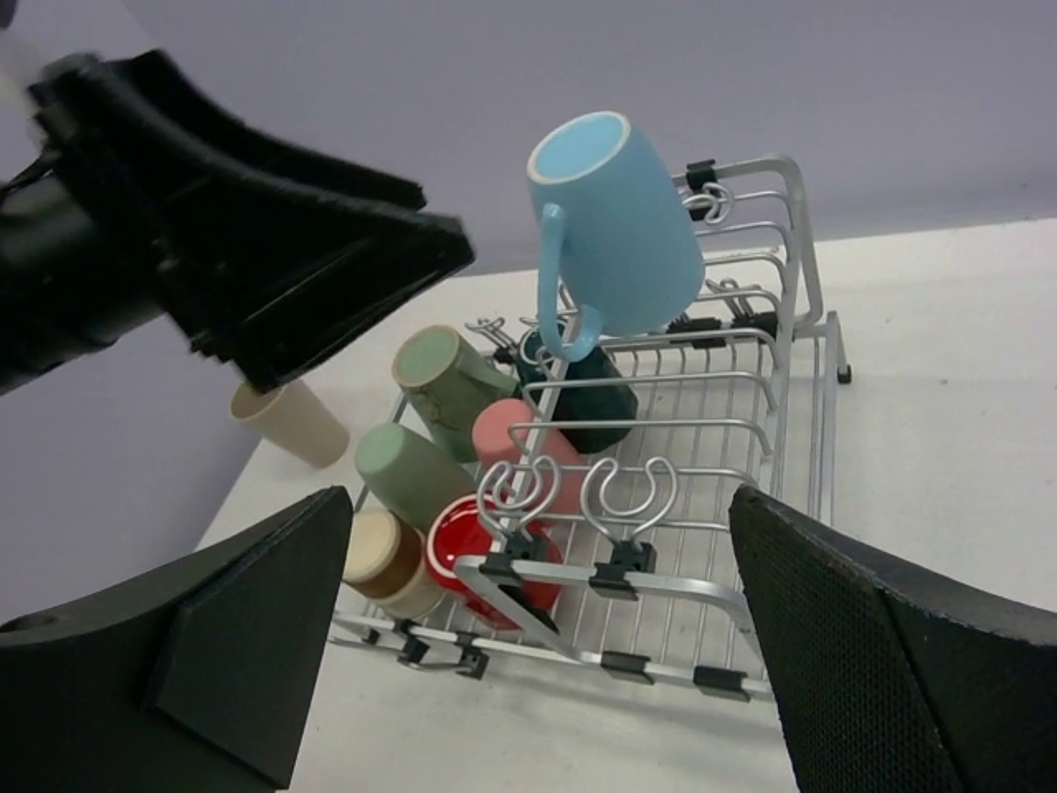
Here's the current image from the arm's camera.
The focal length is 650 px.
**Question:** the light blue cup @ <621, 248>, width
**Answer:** ~7.6 cm

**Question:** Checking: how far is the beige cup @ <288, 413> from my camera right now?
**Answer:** ~72.7 cm

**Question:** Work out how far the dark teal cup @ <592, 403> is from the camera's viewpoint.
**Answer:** ~54.5 cm

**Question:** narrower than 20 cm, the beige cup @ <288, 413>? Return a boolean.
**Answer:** True

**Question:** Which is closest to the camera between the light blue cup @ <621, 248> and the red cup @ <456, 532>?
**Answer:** The light blue cup

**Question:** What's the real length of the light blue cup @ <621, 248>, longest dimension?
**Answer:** ~11.7 cm

